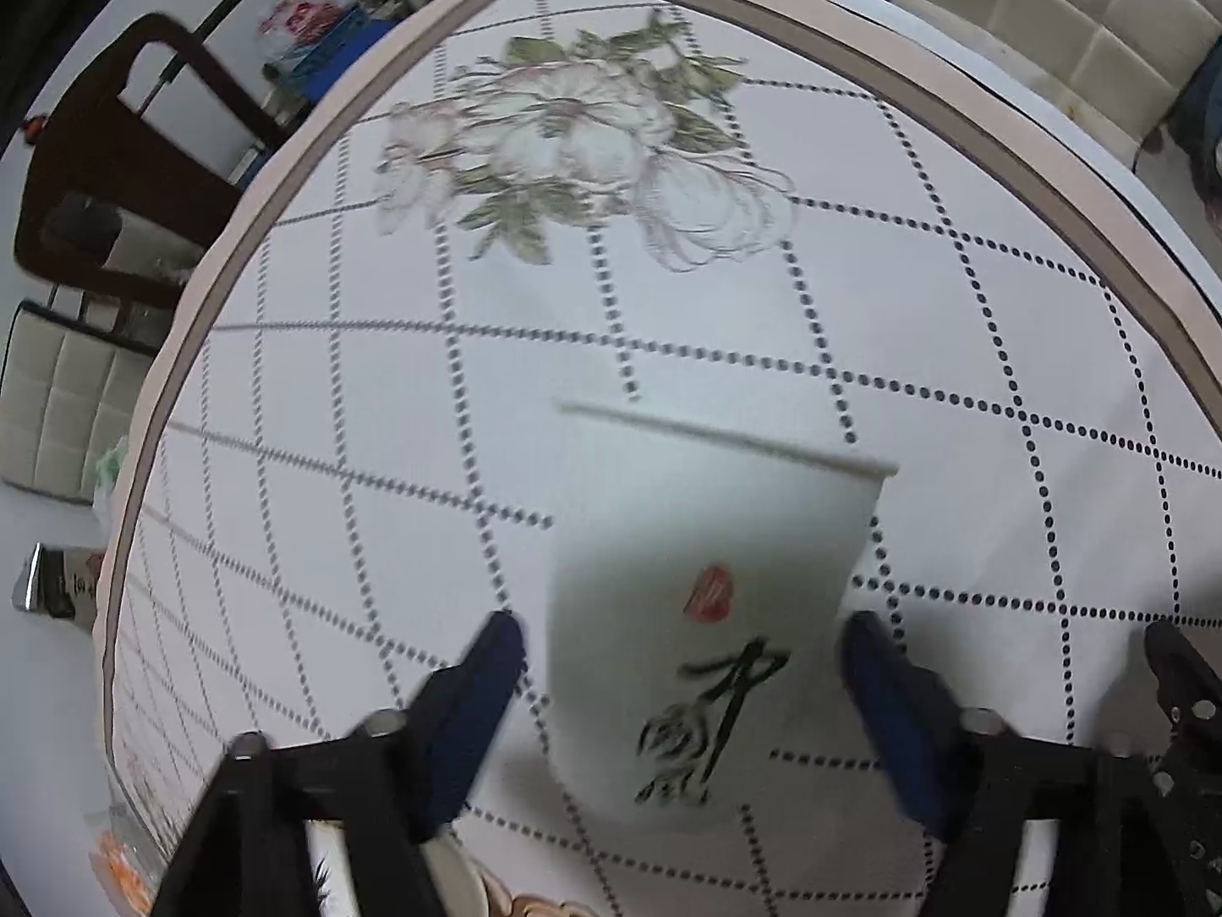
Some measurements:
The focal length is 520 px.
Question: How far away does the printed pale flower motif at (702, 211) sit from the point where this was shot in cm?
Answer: 16.6cm

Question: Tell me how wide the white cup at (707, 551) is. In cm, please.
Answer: 9.1cm

